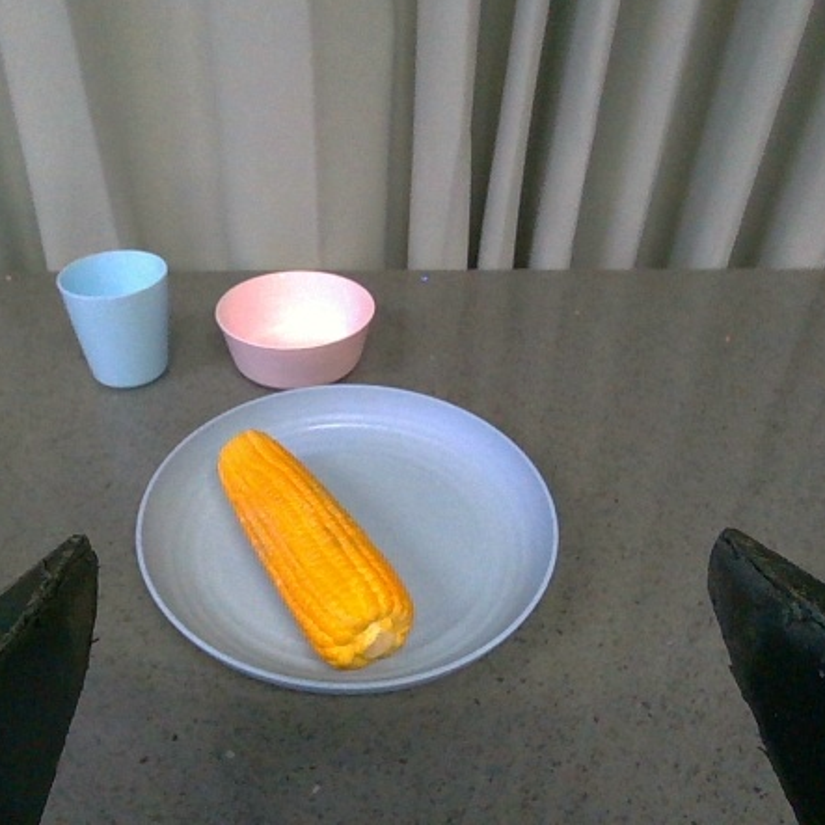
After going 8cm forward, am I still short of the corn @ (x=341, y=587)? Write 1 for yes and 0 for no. 1
